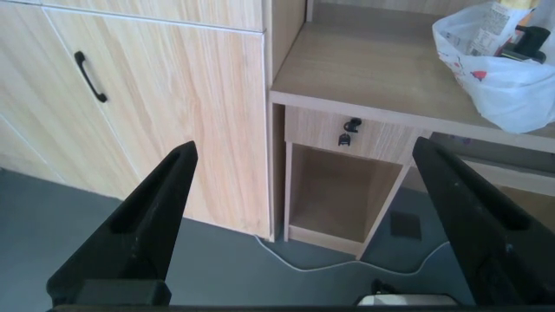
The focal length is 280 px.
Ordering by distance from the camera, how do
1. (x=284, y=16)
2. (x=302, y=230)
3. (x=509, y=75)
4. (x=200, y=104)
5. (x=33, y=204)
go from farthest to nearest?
1. (x=33, y=204)
2. (x=302, y=230)
3. (x=200, y=104)
4. (x=284, y=16)
5. (x=509, y=75)

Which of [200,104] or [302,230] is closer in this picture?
[200,104]

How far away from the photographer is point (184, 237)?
1010mm

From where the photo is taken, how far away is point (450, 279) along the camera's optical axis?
3.073 feet

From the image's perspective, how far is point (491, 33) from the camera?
53.8 cm

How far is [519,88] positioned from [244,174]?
557 millimetres

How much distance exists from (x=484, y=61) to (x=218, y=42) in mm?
425

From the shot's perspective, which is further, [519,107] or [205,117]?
[205,117]

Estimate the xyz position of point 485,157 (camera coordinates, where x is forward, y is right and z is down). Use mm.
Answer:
(552, 409, -9)

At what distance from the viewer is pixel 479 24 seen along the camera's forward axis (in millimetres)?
557

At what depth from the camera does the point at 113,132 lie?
28.53 inches

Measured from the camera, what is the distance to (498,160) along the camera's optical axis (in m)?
0.549

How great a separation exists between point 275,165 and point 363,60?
1.008 feet

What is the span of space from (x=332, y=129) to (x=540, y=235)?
1.624 feet

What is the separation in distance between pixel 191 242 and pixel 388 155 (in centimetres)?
73.3

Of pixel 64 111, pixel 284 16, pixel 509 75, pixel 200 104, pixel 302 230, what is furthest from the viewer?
pixel 302 230

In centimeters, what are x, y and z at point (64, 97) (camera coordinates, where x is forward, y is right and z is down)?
(67.6, -50.2, -15.3)

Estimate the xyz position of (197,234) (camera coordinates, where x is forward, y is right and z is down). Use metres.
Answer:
(1.013, -0.279, 0.259)

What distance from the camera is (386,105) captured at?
503 millimetres

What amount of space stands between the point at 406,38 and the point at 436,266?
2.460 feet

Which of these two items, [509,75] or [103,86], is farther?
[103,86]

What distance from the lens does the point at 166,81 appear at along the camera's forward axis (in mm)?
562

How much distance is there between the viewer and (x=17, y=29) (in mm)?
564
